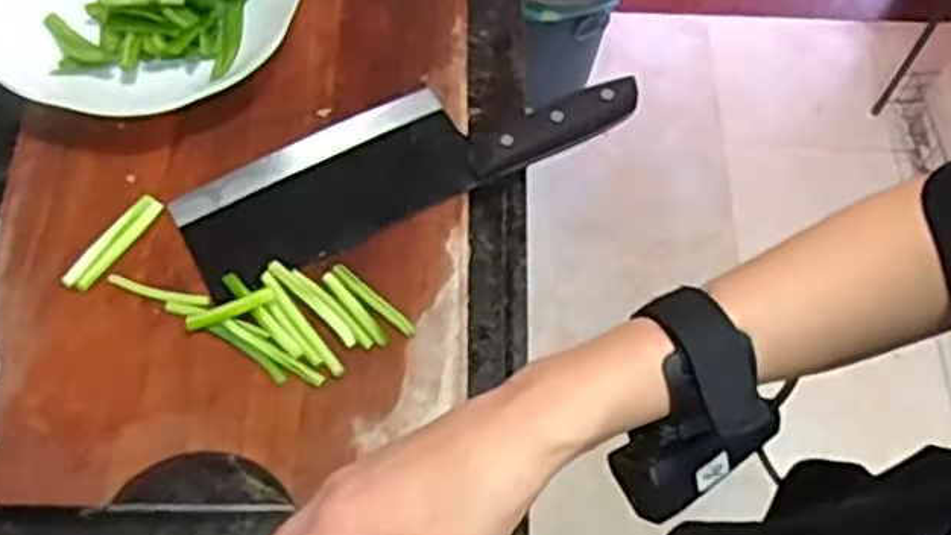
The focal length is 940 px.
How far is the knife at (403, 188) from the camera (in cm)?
58.5
